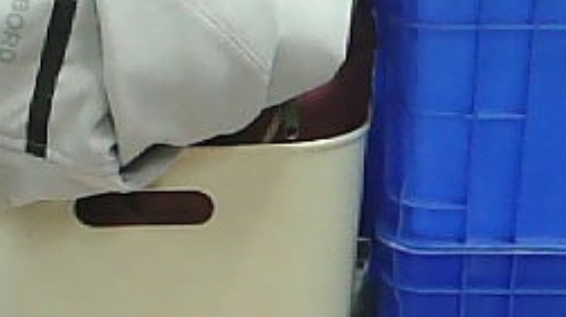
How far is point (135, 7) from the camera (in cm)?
48.7
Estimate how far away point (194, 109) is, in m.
0.518
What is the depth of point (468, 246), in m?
0.642
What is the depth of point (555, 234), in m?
0.642
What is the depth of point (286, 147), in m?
0.611
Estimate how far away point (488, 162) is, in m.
0.628
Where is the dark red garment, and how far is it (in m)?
(340, 111), 0.638 m
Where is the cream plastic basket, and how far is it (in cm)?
(192, 315), 64.9 cm
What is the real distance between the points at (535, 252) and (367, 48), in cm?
15.3
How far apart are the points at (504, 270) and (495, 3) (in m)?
0.156
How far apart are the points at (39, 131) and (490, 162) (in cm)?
25.7
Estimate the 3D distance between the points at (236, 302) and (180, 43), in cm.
19.1
